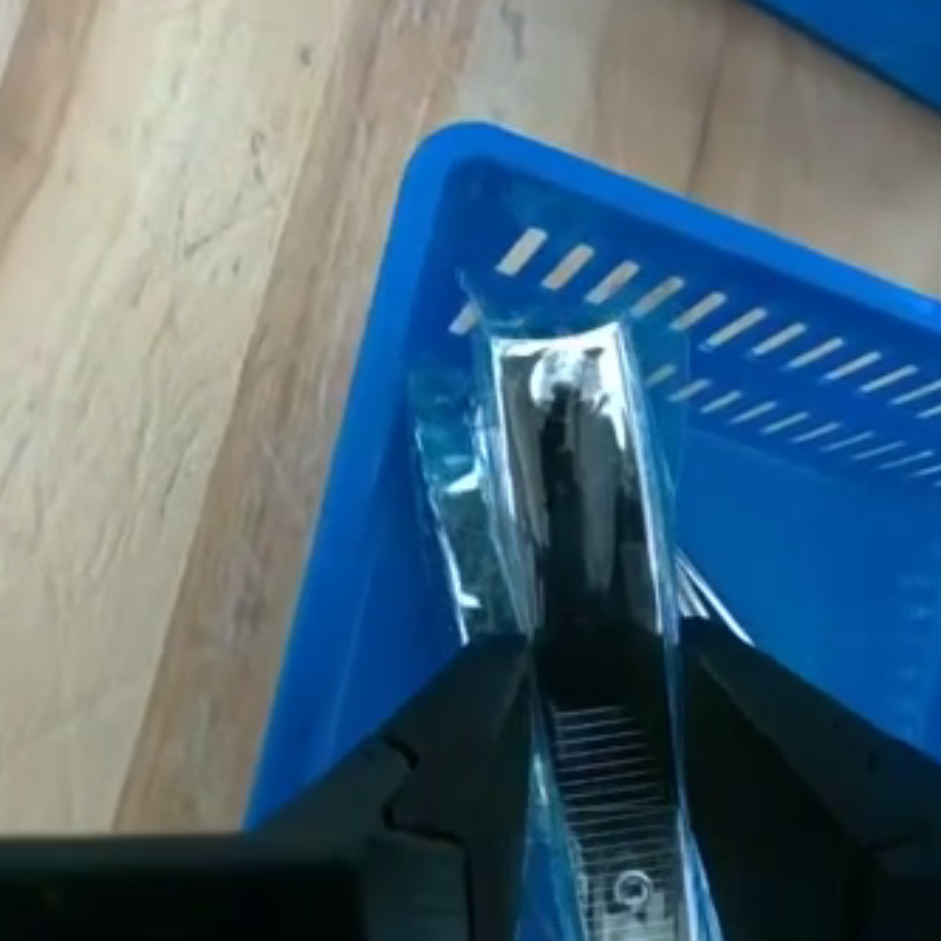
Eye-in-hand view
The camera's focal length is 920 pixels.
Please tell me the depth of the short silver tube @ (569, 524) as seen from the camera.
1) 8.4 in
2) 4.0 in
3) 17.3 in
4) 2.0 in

2) 4.0 in

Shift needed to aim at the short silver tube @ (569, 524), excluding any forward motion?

left: 0.2 in and up: 0.7 in

